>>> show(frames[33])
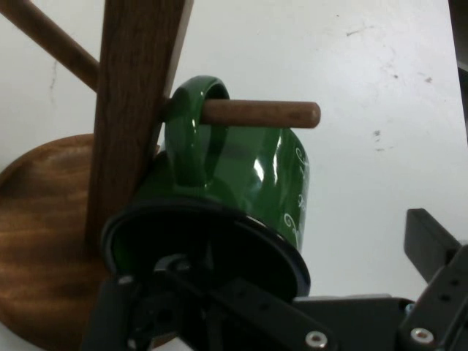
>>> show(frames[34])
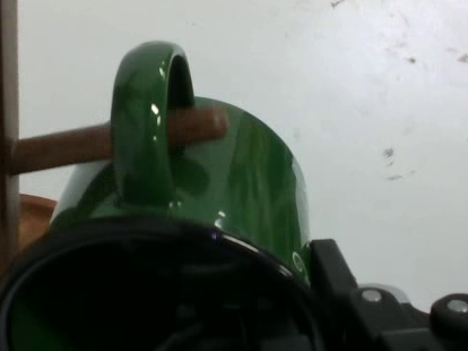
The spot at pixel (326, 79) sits 47.4 centimeters from the camera.
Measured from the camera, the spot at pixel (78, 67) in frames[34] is 41.3 centimeters away.
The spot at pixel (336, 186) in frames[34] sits 41.7 centimeters from the camera.
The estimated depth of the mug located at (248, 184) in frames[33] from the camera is 17.7 centimeters.
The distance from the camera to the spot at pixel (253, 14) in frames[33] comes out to 46.8 centimeters.
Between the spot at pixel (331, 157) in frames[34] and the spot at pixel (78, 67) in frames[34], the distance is 16.5 centimeters.
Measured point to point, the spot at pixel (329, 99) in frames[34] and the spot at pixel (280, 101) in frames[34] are 3.7 centimeters apart.
